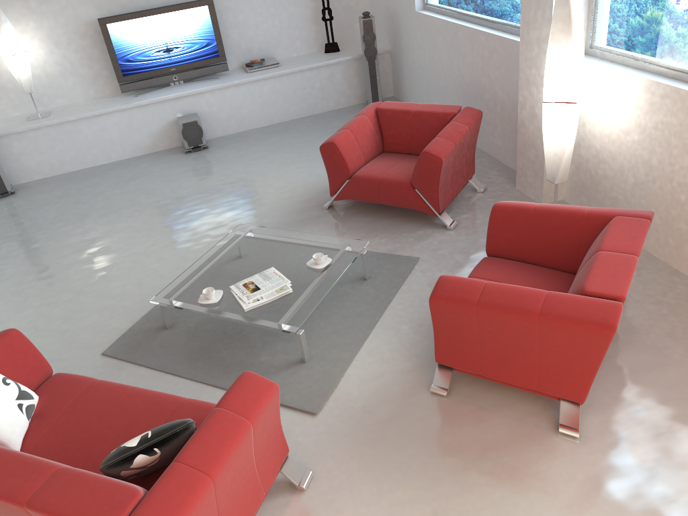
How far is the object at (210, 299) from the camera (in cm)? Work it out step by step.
Edge pixels: (199, 295), (222, 295)
Actual size ≈ 15.1 cm
Apparent size = 222 - 199 = 23 px
Focal length ≈ 600 px
Depth = focal length × actual size / apparent size = 600 × 15.1 / 23 = 393.9 cm
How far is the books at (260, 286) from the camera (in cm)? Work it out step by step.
Edge pixels: (237, 299), (286, 277)
Actual size ≈ 36.3 cm
Apparent size = √((286 - 237)² + (299 - 277)²) = 54 px
Depth = focal length × actual size / apparent size = 600 × 36.3 / 54 = 403.3 cm
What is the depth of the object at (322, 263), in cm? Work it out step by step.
Edge pixels: (324, 254), (313, 268)
Actual size ≈ 12.5 cm
Apparent size = √((324 - 313)² + (268 - 254)²) = 18 px
Depth = focal length × actual size / apparent size = 600 × 12.5 / 18 = 416.7 cm
